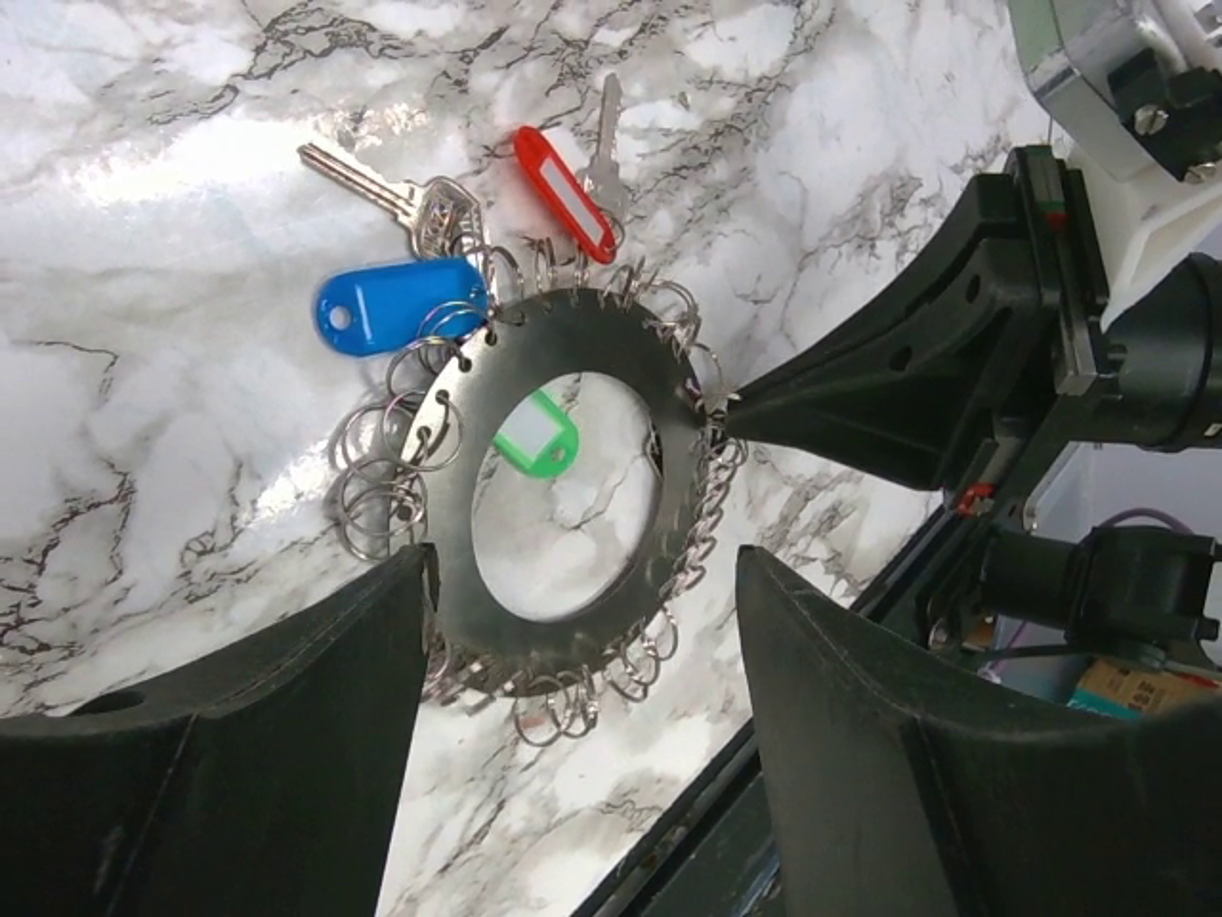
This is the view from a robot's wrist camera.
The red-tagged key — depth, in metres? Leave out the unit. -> 0.221
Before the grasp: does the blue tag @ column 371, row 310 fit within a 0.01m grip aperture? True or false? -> false
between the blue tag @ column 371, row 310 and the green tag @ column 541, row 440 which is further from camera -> green tag
